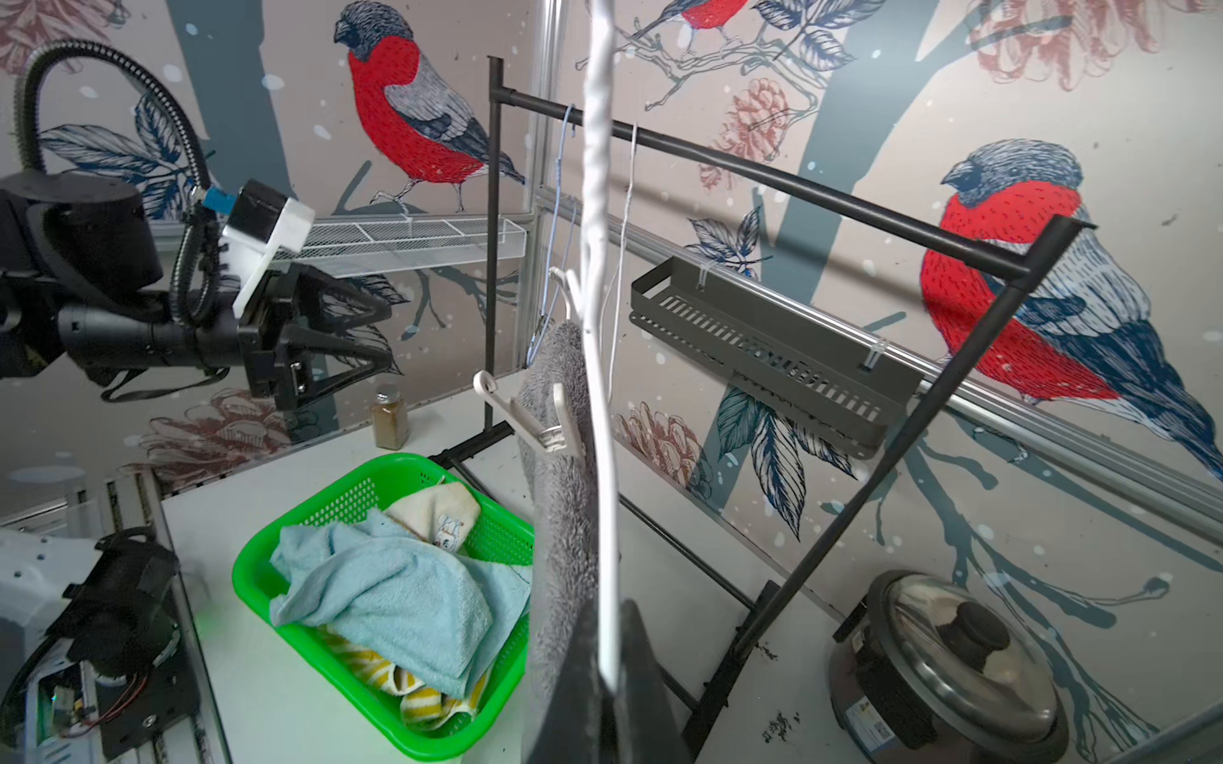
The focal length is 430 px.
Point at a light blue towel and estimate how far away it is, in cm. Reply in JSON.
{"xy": [427, 606], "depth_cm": 52.0}
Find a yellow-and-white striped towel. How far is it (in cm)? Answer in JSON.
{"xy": [427, 709], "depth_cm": 48.1}
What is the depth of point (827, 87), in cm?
58.4
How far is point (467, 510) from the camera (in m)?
0.63
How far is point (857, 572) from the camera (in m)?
0.72
